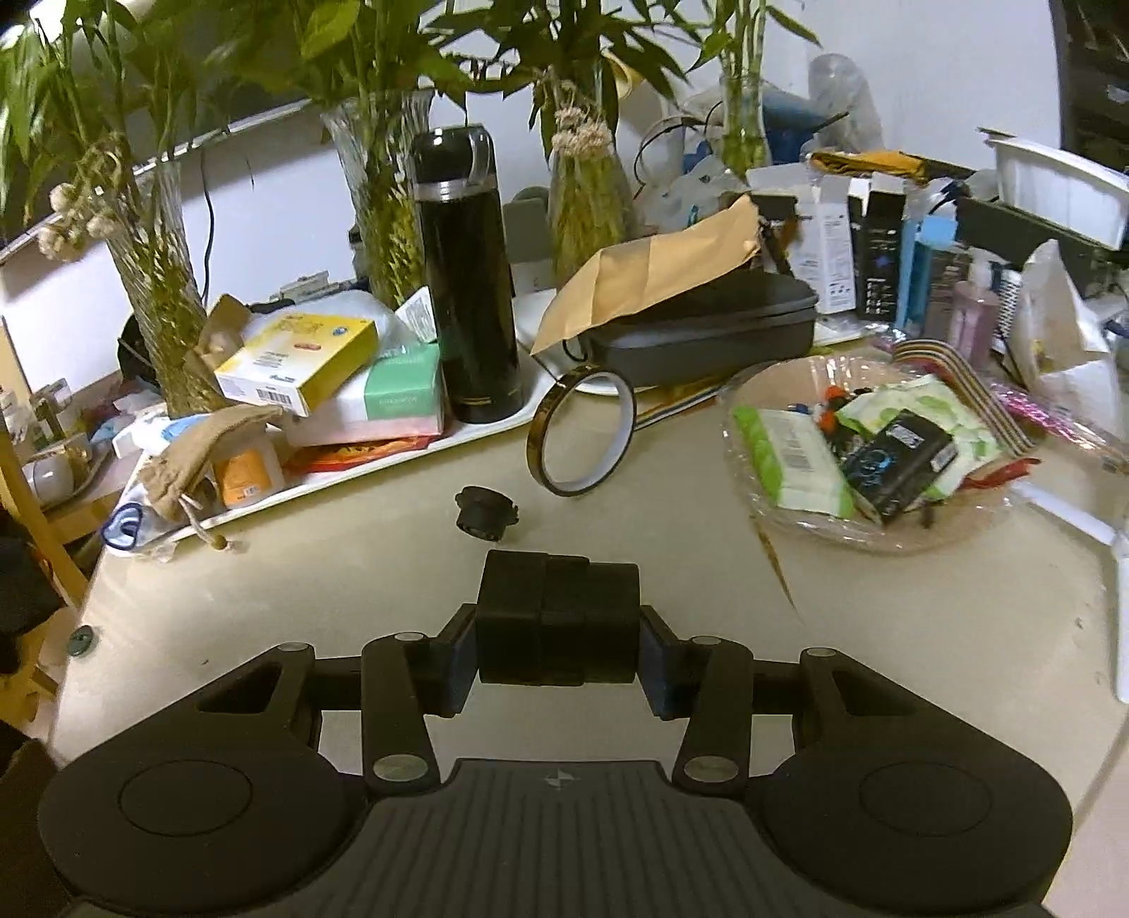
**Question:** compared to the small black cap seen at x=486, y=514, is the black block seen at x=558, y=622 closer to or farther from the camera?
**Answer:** closer

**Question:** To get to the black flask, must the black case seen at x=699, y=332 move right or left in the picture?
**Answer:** left

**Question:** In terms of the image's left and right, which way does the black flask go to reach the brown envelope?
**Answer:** right

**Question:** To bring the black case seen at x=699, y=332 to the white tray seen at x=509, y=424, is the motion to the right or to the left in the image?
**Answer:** left

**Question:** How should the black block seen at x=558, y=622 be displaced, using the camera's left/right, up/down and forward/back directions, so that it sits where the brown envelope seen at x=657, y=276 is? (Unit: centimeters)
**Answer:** right: 7.7, up: 19.4, forward: 27.7

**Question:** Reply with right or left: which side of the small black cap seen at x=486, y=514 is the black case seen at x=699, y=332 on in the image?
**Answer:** right

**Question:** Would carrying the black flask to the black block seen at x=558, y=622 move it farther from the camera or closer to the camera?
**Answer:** closer

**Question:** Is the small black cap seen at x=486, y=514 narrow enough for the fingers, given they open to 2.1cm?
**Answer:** Nope.

